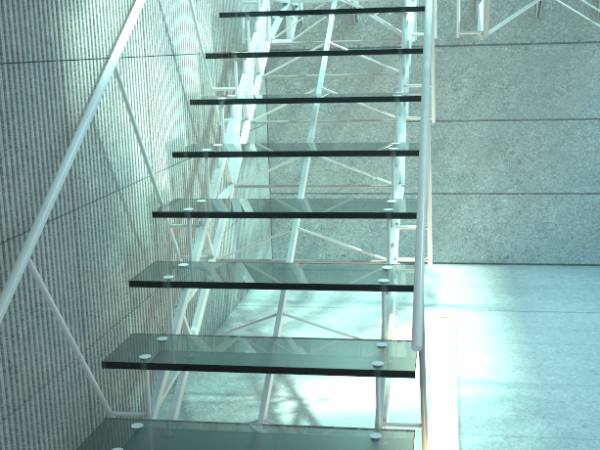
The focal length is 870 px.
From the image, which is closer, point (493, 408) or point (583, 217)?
point (493, 408)

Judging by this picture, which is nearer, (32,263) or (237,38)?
(32,263)

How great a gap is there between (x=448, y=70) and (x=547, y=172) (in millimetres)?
775

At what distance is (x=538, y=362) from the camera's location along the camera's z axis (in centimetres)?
337

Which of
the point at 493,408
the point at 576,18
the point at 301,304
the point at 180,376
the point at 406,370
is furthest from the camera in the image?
the point at 576,18

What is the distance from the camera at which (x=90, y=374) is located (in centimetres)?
226

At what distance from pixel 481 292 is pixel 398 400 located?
4.64 feet

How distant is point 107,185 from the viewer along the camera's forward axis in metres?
2.62

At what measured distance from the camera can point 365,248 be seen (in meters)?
4.97

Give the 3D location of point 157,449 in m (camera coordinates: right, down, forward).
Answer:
(-0.35, 0.55, 2.15)

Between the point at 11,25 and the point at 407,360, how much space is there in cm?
127

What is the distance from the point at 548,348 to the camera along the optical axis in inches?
138

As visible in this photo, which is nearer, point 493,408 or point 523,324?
point 493,408

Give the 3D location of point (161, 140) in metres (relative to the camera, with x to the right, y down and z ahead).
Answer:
(-0.50, -0.30, 3.11)

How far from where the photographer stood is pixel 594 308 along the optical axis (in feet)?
13.2

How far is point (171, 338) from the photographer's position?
2.48 metres

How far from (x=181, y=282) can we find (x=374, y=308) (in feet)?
5.88

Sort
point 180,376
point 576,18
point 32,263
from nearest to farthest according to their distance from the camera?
point 32,263, point 180,376, point 576,18

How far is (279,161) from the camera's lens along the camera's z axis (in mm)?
4947

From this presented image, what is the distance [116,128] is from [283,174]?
2.32 meters

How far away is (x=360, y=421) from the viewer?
9.51 feet

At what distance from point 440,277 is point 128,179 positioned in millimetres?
2296

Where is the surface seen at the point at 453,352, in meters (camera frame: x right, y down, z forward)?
(0.62, 0.52, 3.51)
